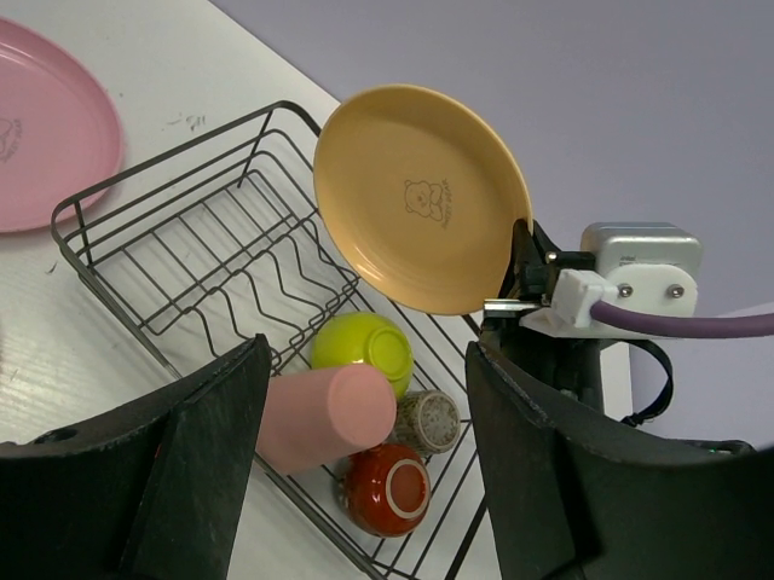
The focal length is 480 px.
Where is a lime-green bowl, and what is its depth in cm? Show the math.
Location: (356, 337)
Edge pixels: (319, 331), (412, 365)
Apparent size = √((412 - 319)² + (365 - 331)²) = 99 px
True size ≈ 9.9 cm
Depth = focal length × true size / apparent size = 480 × 9.9 / 99 = 48.0 cm
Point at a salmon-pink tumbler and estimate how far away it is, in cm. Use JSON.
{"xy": [327, 416], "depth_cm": 32.1}
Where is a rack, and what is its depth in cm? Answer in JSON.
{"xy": [206, 250], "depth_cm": 46.6}
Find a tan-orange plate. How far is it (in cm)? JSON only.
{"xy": [420, 187], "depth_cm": 39.6}
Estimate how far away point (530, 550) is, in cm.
8.5
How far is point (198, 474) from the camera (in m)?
0.095
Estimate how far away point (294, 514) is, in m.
0.437
